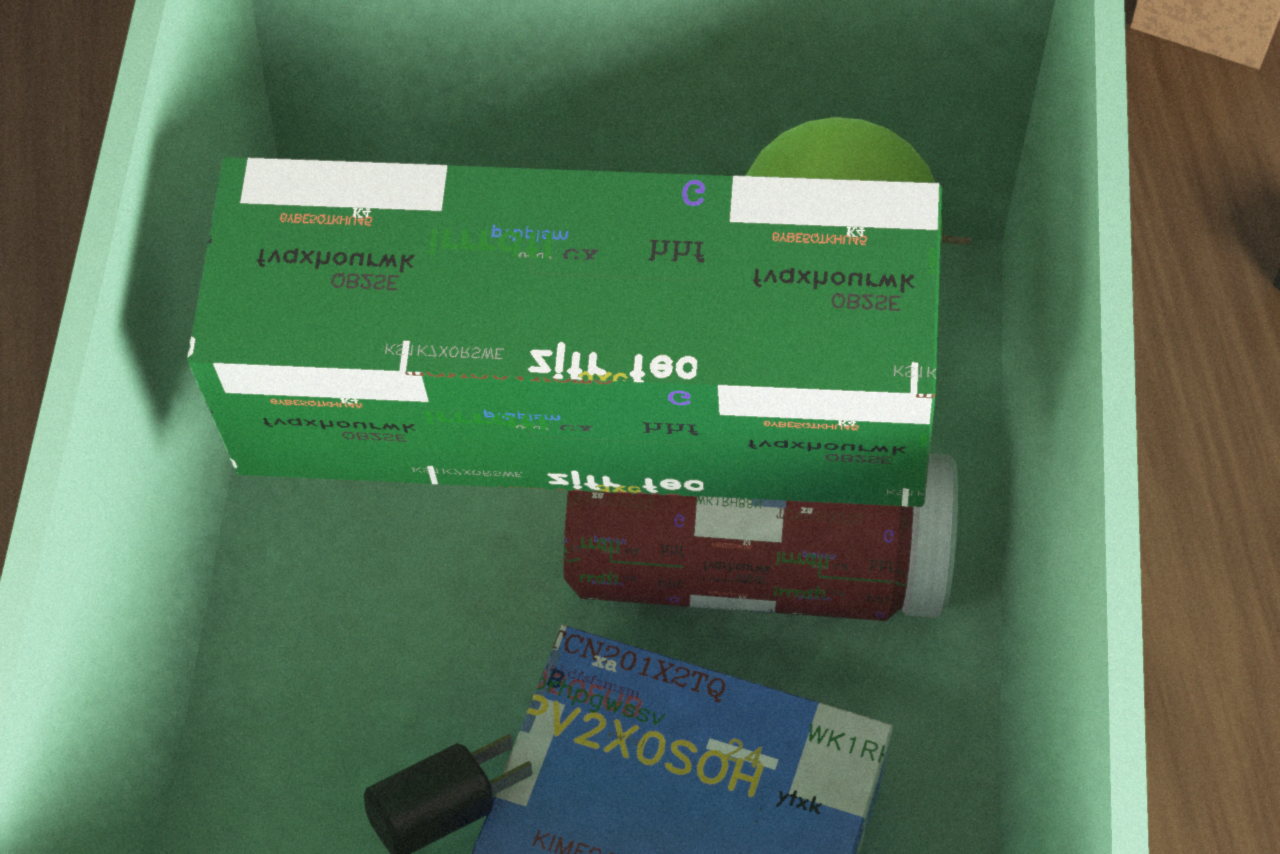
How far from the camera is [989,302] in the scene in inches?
39.74

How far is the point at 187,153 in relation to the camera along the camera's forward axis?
2.782 feet

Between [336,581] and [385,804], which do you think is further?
[336,581]

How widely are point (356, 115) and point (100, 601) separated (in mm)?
281

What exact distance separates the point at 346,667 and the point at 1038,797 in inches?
10.08

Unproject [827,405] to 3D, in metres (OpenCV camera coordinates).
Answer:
(0.053, -0.006, 0.739)

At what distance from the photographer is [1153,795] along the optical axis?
35.62 inches

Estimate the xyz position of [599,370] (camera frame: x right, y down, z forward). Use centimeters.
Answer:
(-1.1, -1.6, 73.8)

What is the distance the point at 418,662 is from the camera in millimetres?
925

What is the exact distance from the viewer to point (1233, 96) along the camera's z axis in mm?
1069

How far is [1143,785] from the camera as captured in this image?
66.7 cm

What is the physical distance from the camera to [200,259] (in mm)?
881

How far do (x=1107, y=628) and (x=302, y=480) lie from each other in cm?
36.9

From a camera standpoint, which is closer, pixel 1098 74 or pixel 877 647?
pixel 1098 74

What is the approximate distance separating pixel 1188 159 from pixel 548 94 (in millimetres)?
266

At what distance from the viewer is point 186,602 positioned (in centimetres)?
89.9

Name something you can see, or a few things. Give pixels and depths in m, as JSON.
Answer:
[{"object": "plug", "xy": [437, 796], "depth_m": 0.828}]

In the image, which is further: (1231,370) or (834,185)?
(1231,370)
